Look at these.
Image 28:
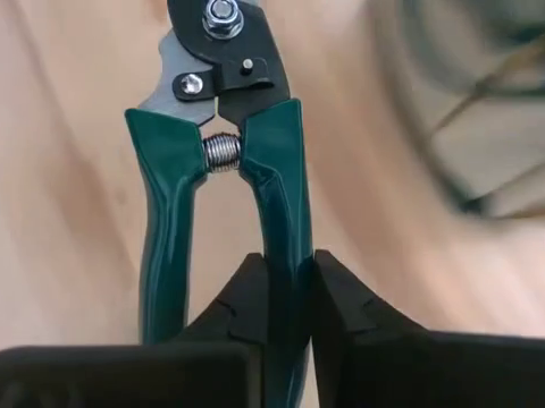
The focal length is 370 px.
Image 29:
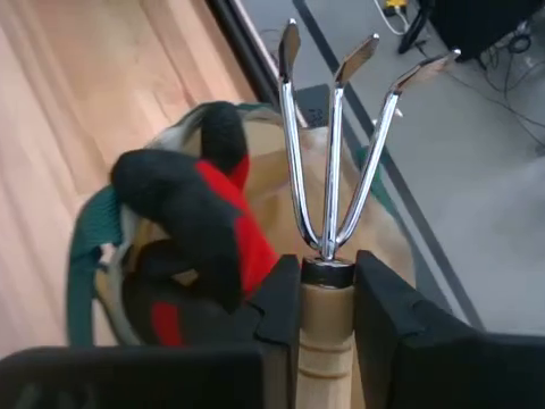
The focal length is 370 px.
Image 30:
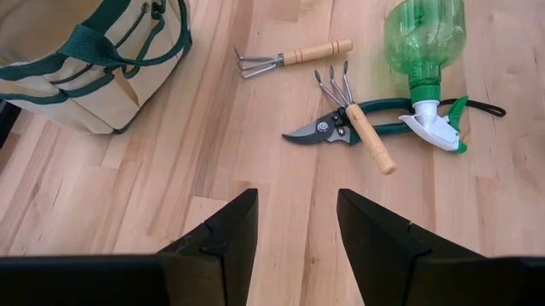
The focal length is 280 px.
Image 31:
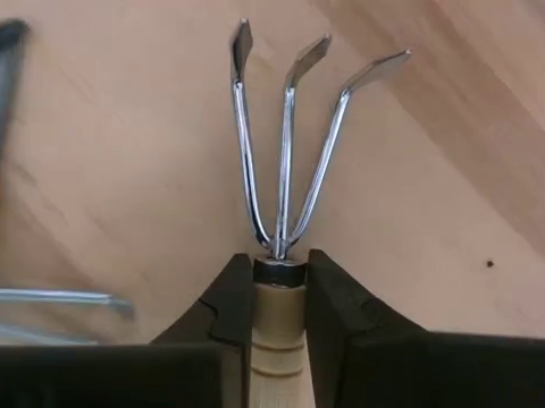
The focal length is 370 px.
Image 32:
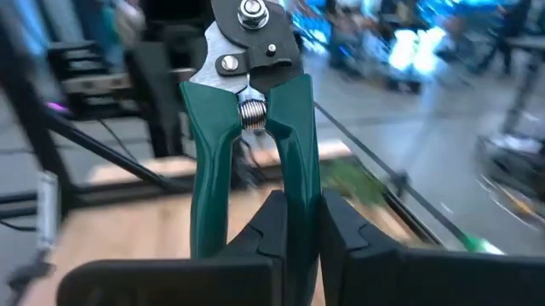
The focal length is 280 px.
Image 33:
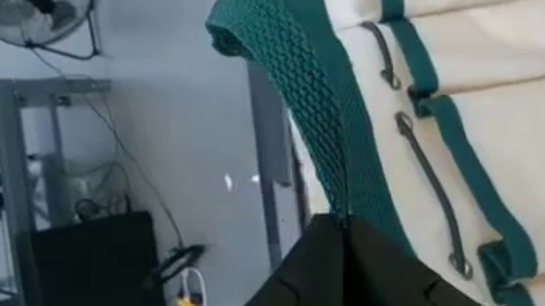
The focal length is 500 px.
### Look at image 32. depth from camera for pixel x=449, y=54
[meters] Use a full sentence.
Seen from the camera, pixel x=449, y=54 lies at a depth of 4.464 m.

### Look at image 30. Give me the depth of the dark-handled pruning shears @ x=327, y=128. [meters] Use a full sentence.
The camera sees the dark-handled pruning shears @ x=327, y=128 at a depth of 0.329 m.

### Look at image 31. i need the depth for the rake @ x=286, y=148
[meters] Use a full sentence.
The camera is separated from the rake @ x=286, y=148 by 0.114 m.

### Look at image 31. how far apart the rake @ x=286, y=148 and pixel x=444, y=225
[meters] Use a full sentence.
Measured in 3D, the distance from the rake @ x=286, y=148 to pixel x=444, y=225 is 0.056 m.

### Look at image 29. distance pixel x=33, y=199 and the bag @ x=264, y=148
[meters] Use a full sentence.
The 3D distance between pixel x=33, y=199 and the bag @ x=264, y=148 comes to 0.171 m.

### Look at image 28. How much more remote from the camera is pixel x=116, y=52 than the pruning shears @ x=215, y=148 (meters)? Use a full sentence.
The difference in camera distance, pixel x=116, y=52 minus the pruning shears @ x=215, y=148, is 0.102 m.

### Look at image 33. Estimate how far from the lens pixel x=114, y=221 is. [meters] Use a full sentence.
Pixel x=114, y=221 sits 2.416 m from the camera.

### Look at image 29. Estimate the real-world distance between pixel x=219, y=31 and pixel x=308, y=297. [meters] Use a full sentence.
The Euclidean distance from pixel x=219, y=31 to pixel x=308, y=297 measures 0.348 m.

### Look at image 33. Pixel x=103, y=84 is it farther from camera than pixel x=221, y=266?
Yes.

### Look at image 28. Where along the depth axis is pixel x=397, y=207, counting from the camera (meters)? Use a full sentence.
Along the camera's viewing axis, pixel x=397, y=207 is 0.216 m out.

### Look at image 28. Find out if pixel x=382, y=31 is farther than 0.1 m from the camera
Yes.

